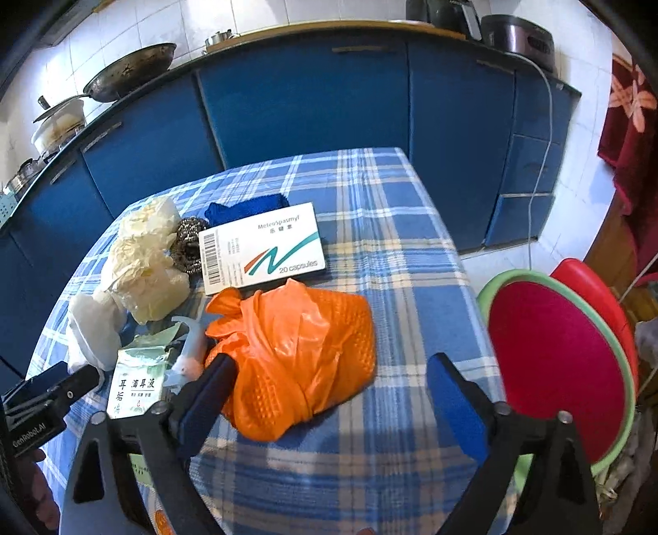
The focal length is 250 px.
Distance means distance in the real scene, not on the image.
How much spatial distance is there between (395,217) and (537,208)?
104.3cm

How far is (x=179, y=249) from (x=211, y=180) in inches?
9.63

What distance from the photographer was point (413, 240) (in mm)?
194

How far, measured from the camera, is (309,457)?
0.10m

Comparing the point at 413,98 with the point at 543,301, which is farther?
the point at 413,98

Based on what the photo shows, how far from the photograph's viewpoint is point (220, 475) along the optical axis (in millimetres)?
99

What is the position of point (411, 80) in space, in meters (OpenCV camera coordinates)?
(0.193, -0.484, 0.427)

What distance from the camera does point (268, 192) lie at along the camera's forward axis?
0.937 feet

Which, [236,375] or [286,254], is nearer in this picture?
[236,375]

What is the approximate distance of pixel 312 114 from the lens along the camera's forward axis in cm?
46.9

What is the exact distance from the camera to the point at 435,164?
2.005 ft

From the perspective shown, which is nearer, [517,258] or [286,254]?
[286,254]

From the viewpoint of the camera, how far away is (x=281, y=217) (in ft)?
0.56

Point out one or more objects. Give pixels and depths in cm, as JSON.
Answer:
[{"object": "orange plastic bag", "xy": [296, 358], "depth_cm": 10.8}]

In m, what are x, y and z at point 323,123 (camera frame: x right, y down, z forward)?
(-0.015, -0.369, 0.490)

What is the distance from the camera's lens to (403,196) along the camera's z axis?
0.24 meters

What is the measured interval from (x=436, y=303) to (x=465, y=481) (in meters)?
0.11

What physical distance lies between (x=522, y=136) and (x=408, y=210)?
2.538 feet
